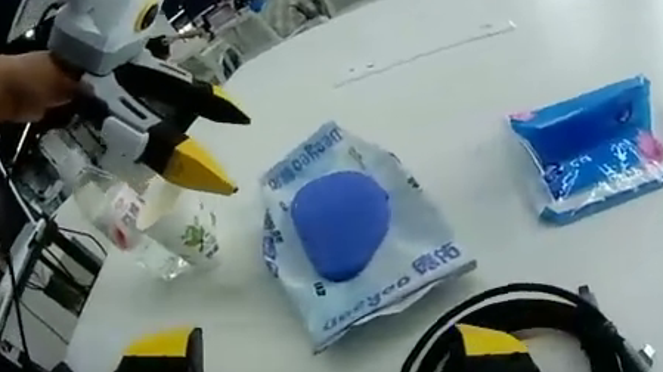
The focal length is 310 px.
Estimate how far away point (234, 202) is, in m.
0.36
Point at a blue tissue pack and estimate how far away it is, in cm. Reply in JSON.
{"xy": [582, 182], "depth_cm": 14.9}
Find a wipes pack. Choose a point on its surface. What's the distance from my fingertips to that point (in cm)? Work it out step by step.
Where the fingertips would meet: at (350, 325), depth ≈ 12.8 cm
Wipes pack: at (356, 241), depth ≈ 21.3 cm
Forward = object depth − fingertip depth = 21.3 − 12.8 = 8.5 cm
Right of the fingertips ≈ 1.1 cm
Down from the fingertips ≈ -2.6 cm
Total distance = √(forward² + right² + down²) = √(8.5² + 1.1² + (-2.6)²) = 9.0 cm
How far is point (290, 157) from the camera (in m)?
0.31
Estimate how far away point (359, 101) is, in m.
0.38
